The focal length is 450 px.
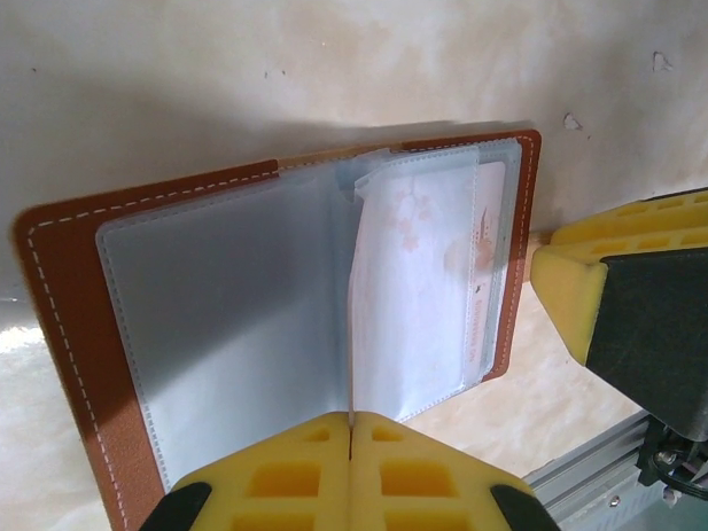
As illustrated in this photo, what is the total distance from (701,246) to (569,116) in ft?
0.246

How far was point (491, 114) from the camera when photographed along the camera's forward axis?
0.496 ft

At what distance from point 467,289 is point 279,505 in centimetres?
11.9

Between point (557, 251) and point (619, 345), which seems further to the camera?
point (557, 251)

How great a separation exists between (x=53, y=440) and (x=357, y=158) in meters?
0.112

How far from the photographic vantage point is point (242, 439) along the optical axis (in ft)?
0.457

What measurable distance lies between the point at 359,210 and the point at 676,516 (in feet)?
1.639

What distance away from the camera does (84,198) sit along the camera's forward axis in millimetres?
100

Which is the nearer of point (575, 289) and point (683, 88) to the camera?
point (575, 289)

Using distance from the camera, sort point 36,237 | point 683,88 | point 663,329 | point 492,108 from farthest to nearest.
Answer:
point 683,88 > point 492,108 > point 663,329 > point 36,237

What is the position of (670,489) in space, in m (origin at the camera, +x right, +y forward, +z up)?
(0.268, 0.380, -0.189)

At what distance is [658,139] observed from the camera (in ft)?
0.664

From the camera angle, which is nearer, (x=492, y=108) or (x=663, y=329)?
(x=663, y=329)

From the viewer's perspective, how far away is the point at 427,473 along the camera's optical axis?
7.1 centimetres

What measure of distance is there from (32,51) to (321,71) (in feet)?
0.209

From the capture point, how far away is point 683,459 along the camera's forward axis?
33.5 centimetres

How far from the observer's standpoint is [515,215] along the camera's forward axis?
0.167 meters

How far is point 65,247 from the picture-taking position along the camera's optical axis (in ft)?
0.327

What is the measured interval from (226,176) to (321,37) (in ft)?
0.141

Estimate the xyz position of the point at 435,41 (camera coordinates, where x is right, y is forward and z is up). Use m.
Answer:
(0.024, 0.131, 0.065)

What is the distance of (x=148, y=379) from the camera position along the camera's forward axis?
11.7 centimetres

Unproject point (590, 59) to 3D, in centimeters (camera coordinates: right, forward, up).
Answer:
(8.6, 16.5, 7.5)

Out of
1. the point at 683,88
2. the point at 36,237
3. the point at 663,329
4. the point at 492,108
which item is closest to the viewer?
the point at 36,237
